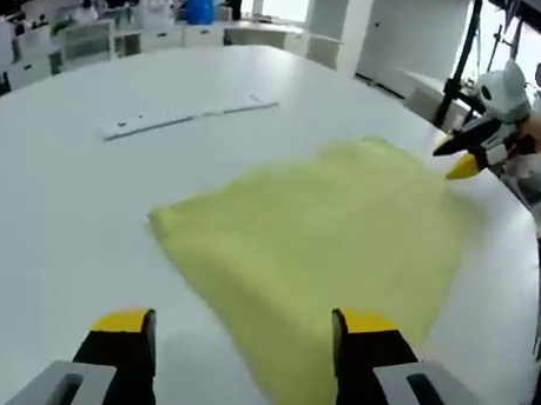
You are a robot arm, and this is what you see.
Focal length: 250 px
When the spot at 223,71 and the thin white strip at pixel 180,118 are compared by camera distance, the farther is the spot at 223,71.
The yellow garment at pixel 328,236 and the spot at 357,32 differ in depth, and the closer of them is the yellow garment at pixel 328,236.
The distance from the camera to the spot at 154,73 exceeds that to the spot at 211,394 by 381 millimeters.
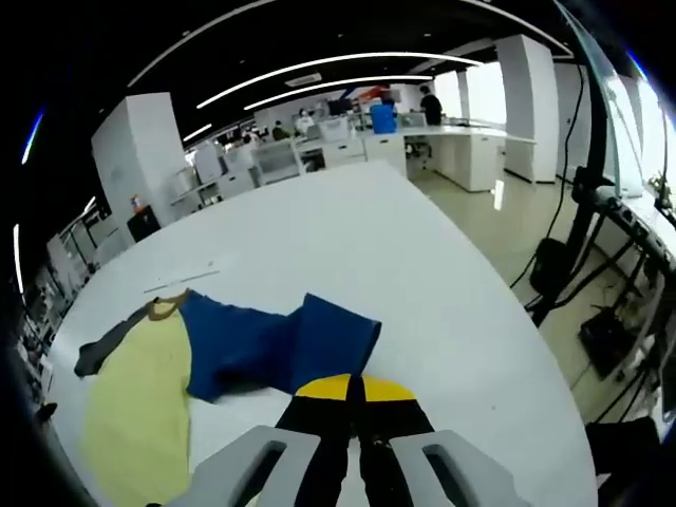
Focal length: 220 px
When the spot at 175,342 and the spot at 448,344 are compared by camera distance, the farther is the spot at 175,342.
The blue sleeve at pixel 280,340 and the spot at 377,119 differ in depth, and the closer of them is the blue sleeve at pixel 280,340.
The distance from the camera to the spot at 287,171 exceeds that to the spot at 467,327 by 1744 millimeters.
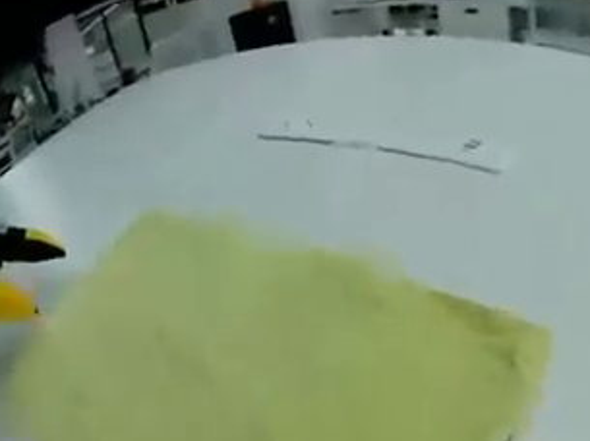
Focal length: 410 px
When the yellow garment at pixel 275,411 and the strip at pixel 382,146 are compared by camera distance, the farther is the strip.
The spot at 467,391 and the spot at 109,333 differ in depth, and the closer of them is the spot at 467,391.
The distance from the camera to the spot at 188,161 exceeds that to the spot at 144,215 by 91 millimeters.
